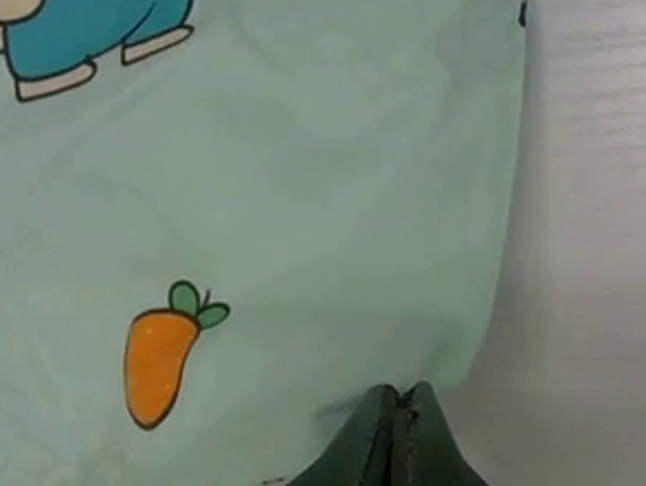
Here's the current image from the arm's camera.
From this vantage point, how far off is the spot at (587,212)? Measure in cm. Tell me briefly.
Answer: Somewhere near 19cm.
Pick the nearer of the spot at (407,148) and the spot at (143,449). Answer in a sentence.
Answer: The spot at (407,148) is closer.
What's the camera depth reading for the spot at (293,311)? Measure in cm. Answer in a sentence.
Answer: The depth is 21cm.
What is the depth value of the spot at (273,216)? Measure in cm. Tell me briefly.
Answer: Depth: 21cm.
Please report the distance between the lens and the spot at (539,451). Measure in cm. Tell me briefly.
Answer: Somewhere near 20cm.
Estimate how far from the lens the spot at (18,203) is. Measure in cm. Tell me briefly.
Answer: 24cm.
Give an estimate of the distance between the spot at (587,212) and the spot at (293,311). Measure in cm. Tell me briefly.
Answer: approx 7cm
